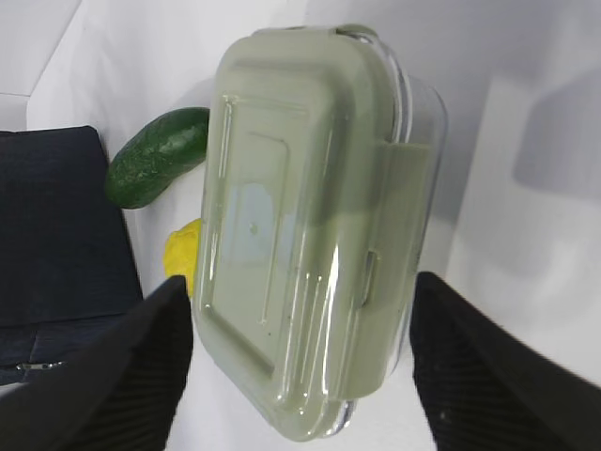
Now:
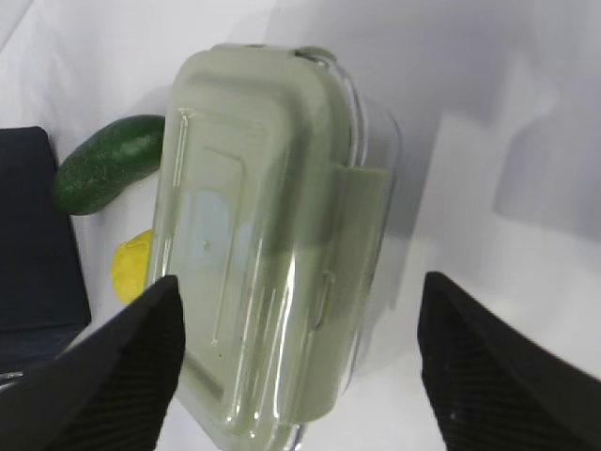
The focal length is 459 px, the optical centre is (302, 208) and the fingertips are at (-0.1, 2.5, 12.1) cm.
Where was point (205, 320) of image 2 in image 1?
[254, 302]
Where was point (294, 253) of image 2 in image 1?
[339, 232]
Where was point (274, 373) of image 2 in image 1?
[322, 351]
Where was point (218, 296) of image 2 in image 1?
[266, 278]
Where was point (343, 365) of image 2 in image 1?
[390, 344]
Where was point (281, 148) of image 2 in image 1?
[323, 127]
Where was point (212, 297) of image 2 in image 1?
[260, 279]
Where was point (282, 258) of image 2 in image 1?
[327, 238]
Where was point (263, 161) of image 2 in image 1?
[306, 141]
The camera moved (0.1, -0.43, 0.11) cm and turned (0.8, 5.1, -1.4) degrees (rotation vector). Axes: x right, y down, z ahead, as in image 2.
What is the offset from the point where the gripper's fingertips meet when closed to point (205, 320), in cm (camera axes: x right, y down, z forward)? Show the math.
In image 1: (254, 302)
Lens distortion: small
Corrected for the turn = (254, 302) rotated by (-0.8, -5.1, 1.4) degrees = (210, 308)
Parallax in y = 308 - 320 = -12 px
Pixels from centre = 308 - 208 = 100 px
Depth = (focal length * move down - pixels from centre * move ahead) / parallax = (459 * (-0.43) - 100 * 0.11) / (-12) = (-197.37 - 11) / (-12) = -208.37 / (-12) = 17.4 cm
Right of the camera = (x - centre x) * depth / focal length = (205 - 302) * 17.4 / 459 = -3.7 cm
Down from the camera = (y - centre y) * depth / focal length = (320 - 208) * 17.4 / 459 = 4.2 cm
Offset = (right, down, depth) - fingertips = (-3.7, 4.2, 17.4) - (-0.1, 2.5, 12.1) = (-3.6, 1.7, 5.3) cm
Between the fingers? no
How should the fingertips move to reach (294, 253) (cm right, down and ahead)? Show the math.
In image 1: (339, 232)
Lens distortion: small
Corrected for the turn = (339, 232) rotated by (-0.8, -5.1, 1.4) degrees = (297, 239)
Parallax in y = 239 - 253 = -14 px
Pixels from centre = 239 - 208 = 31 px
Depth = (focal length * move down - pixels from centre * move ahead) / parallax = (459 * (-0.43) - 31 * 0.11) / (-14) = (-197.37 - 3.41) / (-14) = -200.78 / (-14) = 14.3 cm
Right of the camera = (x - centre x) * depth / focal length = (294 - 302) * 14.3 / 459 = -0.2 cm
Down from the camera = (y - centre y) * depth / focal length = (253 - 208) * 14.3 / 459 = 1.4 cm
Offset = (right, down, depth) - fingertips = (-0.2, 1.4, 14.3) - (-0.1, 2.5, 12.1) = (-0.1, -1.1, 2.2) cm
Between the fingers? no
